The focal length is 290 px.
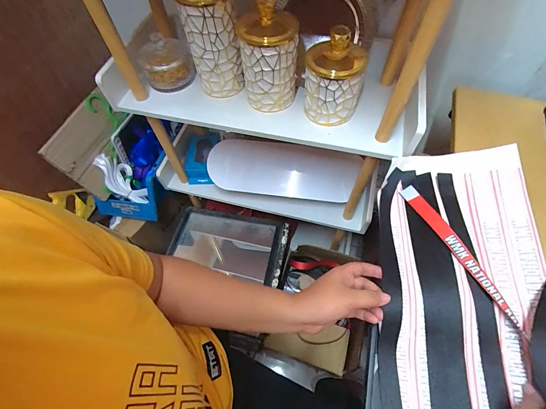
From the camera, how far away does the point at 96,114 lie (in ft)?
3.002

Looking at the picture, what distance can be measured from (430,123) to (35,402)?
3.044 ft

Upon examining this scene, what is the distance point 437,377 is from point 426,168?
1.034ft

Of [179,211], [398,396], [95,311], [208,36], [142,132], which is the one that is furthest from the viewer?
[179,211]

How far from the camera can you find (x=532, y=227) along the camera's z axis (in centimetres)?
41.8

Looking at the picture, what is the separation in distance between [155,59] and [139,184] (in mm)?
439

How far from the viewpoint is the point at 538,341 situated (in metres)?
0.353

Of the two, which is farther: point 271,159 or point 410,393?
point 271,159

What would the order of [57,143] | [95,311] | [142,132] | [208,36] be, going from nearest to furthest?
[95,311], [208,36], [57,143], [142,132]

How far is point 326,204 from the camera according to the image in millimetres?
811

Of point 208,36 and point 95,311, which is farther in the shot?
point 208,36

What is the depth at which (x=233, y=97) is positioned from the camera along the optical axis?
622 mm

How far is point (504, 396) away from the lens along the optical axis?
0.361 metres

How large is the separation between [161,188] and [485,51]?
90.2cm

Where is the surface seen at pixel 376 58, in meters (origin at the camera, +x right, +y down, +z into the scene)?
(0.215, -0.303, 0.604)

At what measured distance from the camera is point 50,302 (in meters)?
0.190

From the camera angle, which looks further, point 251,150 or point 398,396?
point 251,150

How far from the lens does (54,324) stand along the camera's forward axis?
0.189 meters

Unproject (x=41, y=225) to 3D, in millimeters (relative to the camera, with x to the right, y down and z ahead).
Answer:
(-162, 14, 204)

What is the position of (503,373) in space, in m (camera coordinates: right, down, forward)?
(0.292, 0.215, 0.369)

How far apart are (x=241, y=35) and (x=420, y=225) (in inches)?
16.85

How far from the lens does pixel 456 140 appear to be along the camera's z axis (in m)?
0.594

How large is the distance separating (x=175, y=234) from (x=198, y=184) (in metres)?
0.214
